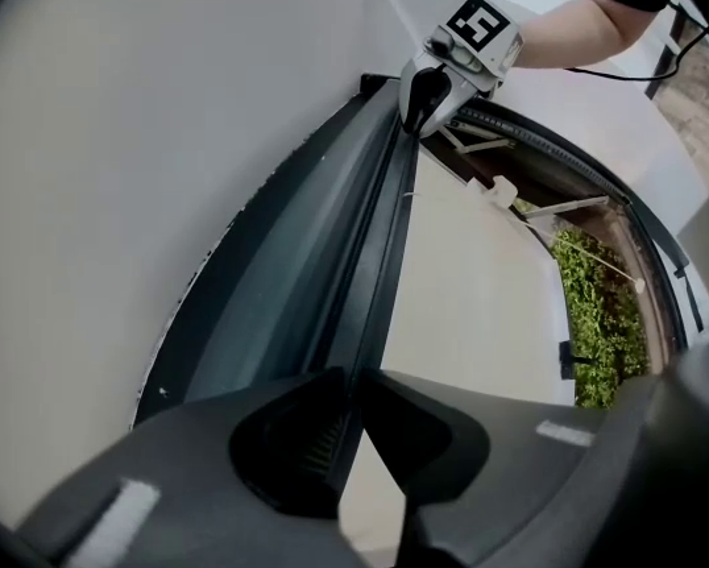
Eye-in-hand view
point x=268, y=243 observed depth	0.117 m
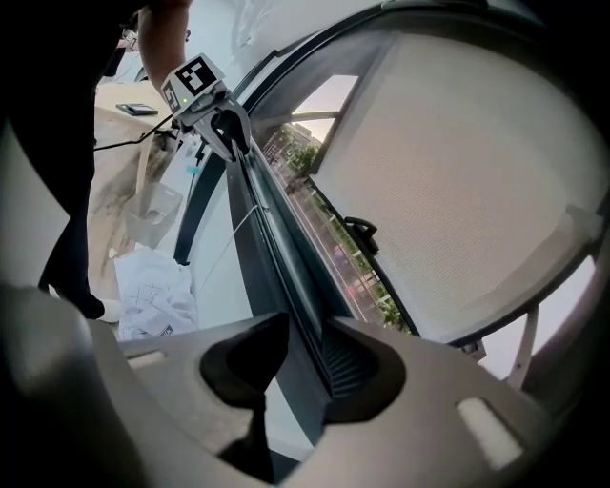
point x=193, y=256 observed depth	0.711 m
